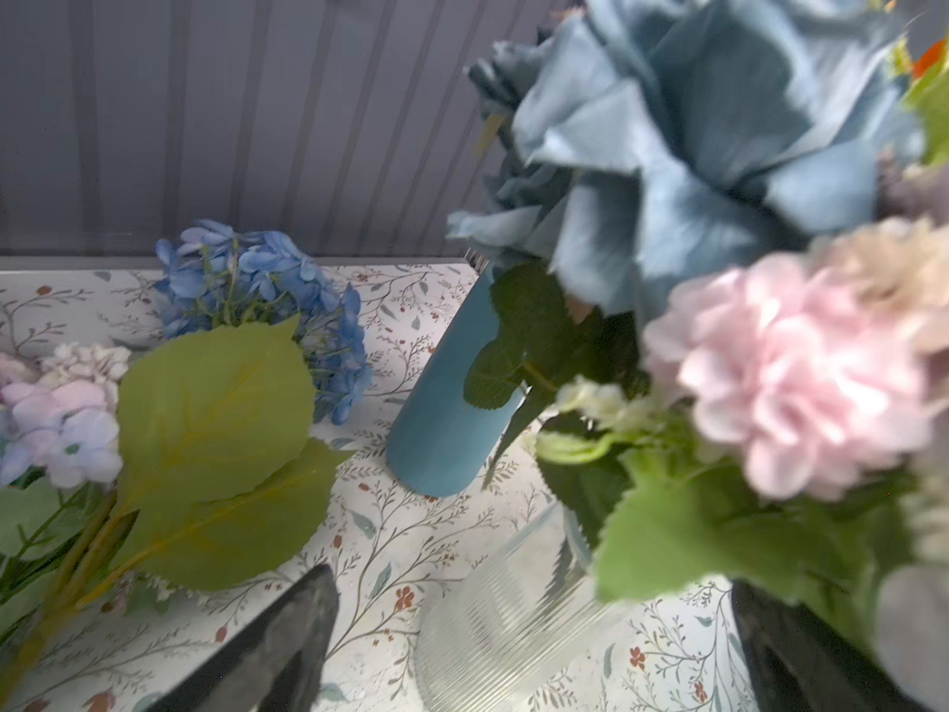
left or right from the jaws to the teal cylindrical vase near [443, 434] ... left
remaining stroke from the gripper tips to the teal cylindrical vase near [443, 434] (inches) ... 8.6
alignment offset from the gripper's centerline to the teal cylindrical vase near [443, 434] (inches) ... left by 2.9; down by 4.8
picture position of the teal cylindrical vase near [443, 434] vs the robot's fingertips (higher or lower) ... higher
